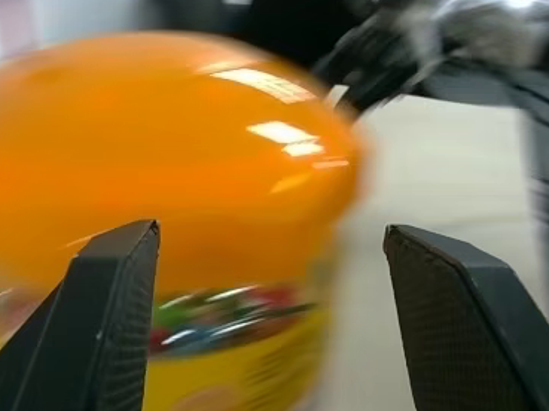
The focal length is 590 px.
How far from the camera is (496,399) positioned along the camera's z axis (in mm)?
67

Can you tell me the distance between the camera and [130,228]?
0.303ft

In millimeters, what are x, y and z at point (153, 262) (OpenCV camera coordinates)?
(-20, 10, 97)

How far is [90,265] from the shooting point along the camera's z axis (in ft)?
0.246

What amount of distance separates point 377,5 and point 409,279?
0.359 metres

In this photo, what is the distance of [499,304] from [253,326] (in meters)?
0.074

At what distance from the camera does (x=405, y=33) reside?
41.7 centimetres

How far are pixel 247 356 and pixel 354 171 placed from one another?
0.054 m

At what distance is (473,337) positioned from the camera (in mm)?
72

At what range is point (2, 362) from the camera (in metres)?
0.063

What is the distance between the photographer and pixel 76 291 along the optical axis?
7.0cm

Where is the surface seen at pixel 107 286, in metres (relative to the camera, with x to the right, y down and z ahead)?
(-0.021, 0.010, 0.071)

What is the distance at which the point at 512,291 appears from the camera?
0.075 meters

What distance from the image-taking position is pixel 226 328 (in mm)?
134

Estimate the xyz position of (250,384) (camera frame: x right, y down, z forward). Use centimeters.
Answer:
(-0.6, 4.2, 13.8)

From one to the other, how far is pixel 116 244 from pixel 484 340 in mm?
50
